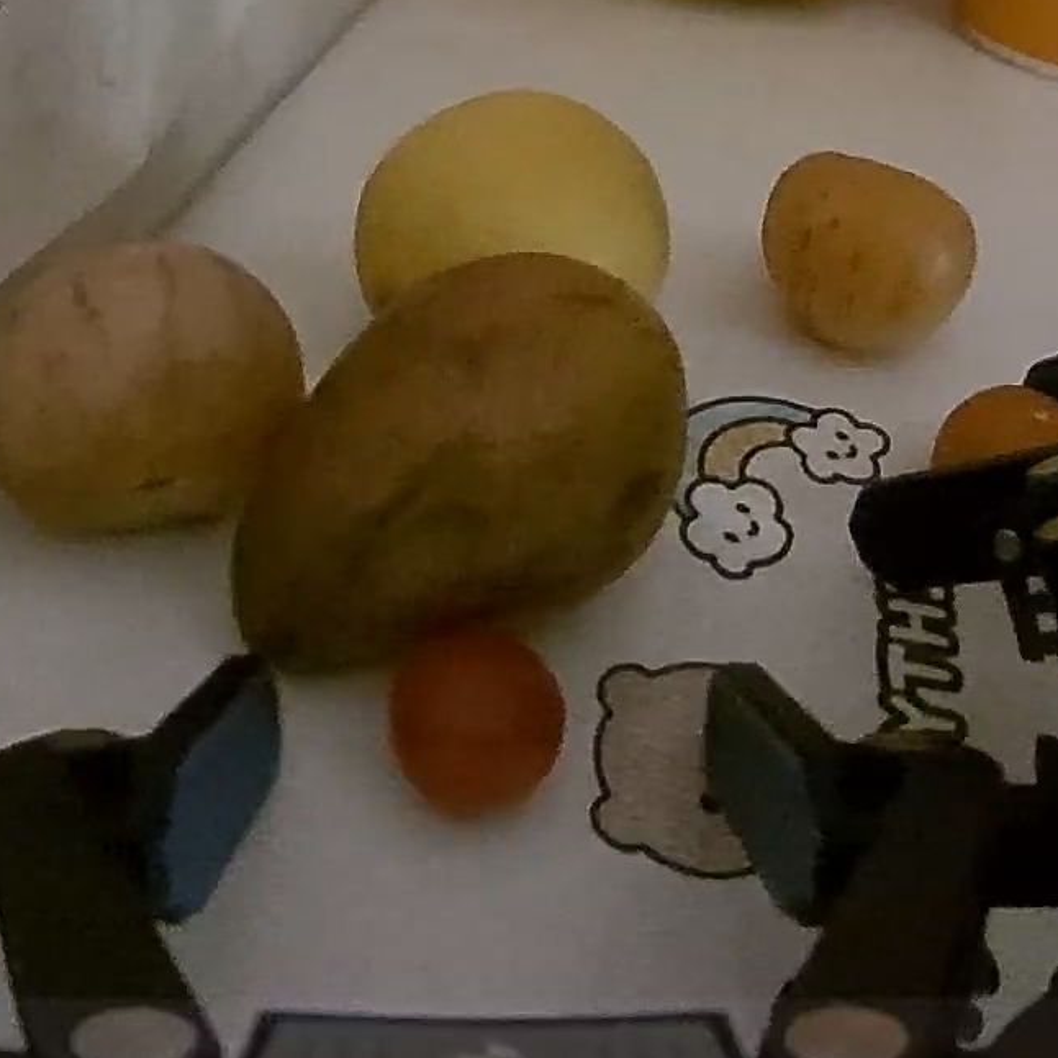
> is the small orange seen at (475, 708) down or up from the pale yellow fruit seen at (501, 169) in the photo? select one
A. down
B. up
A
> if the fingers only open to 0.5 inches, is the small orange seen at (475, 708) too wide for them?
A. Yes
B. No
A
